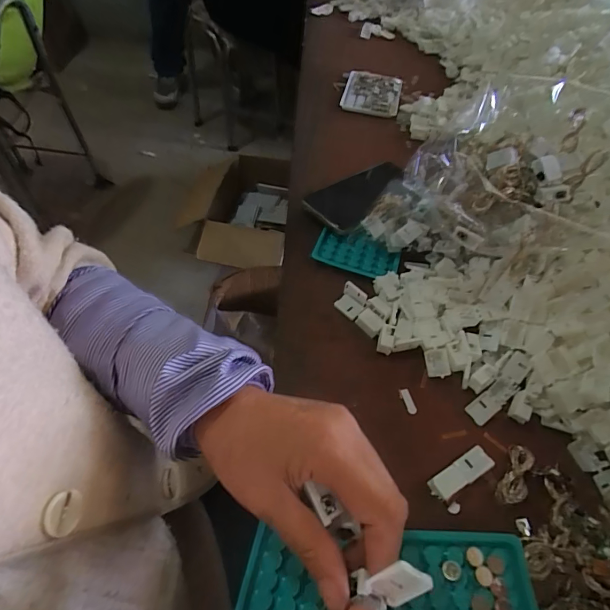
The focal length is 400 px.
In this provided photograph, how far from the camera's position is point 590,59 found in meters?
0.627

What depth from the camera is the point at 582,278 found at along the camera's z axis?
39.8 centimetres

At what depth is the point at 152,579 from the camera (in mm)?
277

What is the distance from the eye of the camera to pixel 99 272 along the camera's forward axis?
1.130ft

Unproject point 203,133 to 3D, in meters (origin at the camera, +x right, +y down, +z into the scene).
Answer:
(-0.511, -0.863, 2.023)

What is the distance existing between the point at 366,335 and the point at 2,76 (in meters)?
1.463

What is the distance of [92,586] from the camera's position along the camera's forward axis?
24.5cm

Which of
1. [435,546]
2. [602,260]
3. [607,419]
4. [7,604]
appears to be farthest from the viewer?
[602,260]

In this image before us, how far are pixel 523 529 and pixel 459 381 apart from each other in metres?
0.126

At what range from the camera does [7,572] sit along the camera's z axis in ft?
0.624

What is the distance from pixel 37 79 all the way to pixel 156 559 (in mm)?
1621

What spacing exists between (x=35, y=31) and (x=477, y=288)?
1.436 meters

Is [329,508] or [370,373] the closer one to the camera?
[329,508]

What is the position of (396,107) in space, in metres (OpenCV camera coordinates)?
(0.153, -0.332, 0.677)

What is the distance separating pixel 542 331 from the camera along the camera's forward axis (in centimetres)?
38.2

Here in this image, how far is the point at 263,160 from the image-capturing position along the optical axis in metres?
1.593

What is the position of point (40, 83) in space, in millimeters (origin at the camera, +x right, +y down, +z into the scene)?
(-891, -747, 1356)

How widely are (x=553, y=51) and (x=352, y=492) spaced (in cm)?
74.5

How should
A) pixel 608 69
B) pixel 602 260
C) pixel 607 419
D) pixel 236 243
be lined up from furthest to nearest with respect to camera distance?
1. pixel 236 243
2. pixel 608 69
3. pixel 602 260
4. pixel 607 419

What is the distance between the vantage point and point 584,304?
383mm

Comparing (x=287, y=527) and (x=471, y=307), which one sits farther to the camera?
(x=471, y=307)

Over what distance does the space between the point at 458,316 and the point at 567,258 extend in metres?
0.125

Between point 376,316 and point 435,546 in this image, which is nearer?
point 435,546
